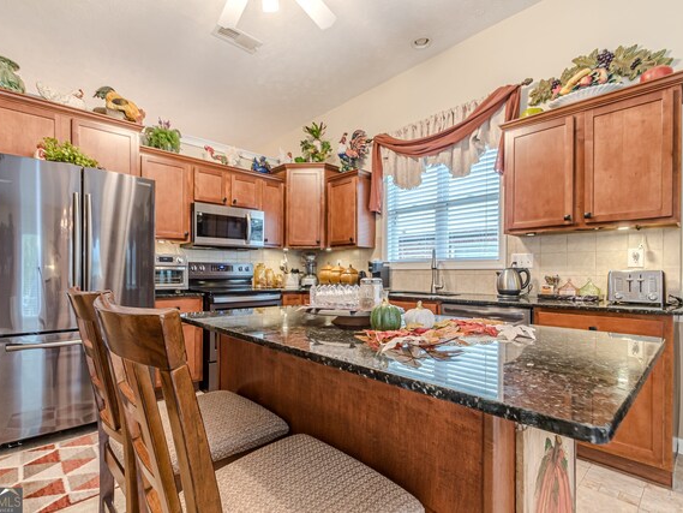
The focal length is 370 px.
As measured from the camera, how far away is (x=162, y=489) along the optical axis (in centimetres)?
68

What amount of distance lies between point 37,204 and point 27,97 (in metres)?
0.90

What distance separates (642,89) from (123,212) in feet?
11.2

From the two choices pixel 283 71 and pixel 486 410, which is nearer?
pixel 486 410

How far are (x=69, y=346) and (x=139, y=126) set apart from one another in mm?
1848

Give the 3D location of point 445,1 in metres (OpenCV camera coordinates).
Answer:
(0.80, -1.95, 2.84)

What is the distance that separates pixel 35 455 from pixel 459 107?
407 cm

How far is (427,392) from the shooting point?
2.13 ft

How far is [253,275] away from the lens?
14.3ft

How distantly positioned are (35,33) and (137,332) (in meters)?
3.64

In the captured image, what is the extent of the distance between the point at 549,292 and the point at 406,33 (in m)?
2.46

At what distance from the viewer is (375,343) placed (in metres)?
0.99

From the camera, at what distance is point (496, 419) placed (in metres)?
0.77

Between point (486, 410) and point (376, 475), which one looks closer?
point (486, 410)

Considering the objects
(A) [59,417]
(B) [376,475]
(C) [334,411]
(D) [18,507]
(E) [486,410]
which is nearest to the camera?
(E) [486,410]

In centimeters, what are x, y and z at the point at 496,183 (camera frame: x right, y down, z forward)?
(136, -64, 328)

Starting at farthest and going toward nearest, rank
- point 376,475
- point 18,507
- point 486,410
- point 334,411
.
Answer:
point 18,507 > point 334,411 > point 376,475 > point 486,410

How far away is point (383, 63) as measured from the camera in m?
3.68

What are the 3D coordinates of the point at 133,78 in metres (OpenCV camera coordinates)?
(-2.02, -1.73, 3.52)

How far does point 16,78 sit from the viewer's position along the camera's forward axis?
2547 millimetres

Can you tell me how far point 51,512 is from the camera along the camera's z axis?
65.2 inches

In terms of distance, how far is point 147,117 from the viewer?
4.19 metres

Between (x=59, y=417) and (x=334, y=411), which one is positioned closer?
(x=334, y=411)
